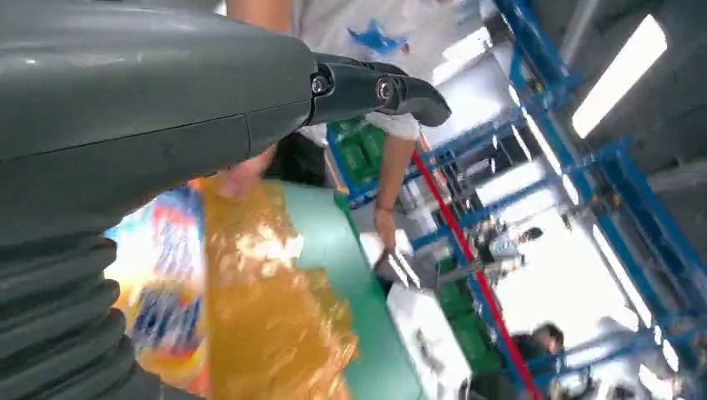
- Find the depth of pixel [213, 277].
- ~368 mm
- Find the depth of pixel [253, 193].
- ~510 mm
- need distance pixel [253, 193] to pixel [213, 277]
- ~168 mm
